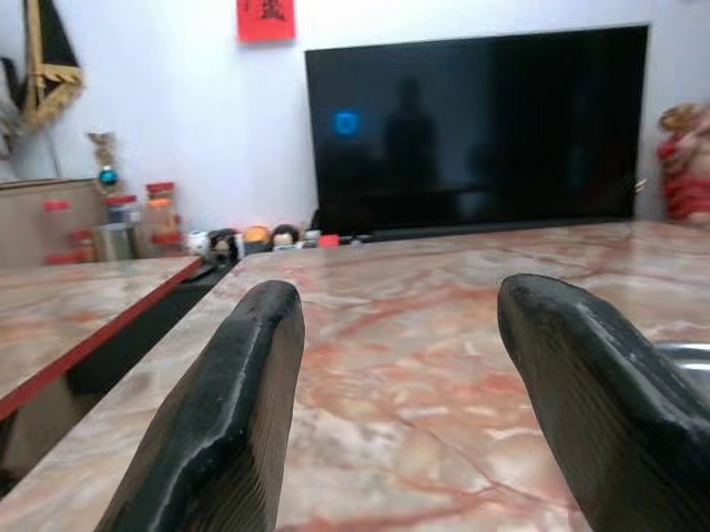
[request] please estimate depth for the spot at pixel (509, 394)
(Unit: millimetres)
[reply] From where the picture was taken, the spot at pixel (509, 394) is about 335mm away.
[request] please estimate depth for the spot at pixel (401, 479)
(Unit: millimetres)
[reply] From where the picture was taken, the spot at pixel (401, 479) is about 260mm away.
[request] please estimate depth for the spot at pixel (313, 289)
(Unit: millimetres)
[reply] From where the picture was taken, the spot at pixel (313, 289) is about 634mm away.
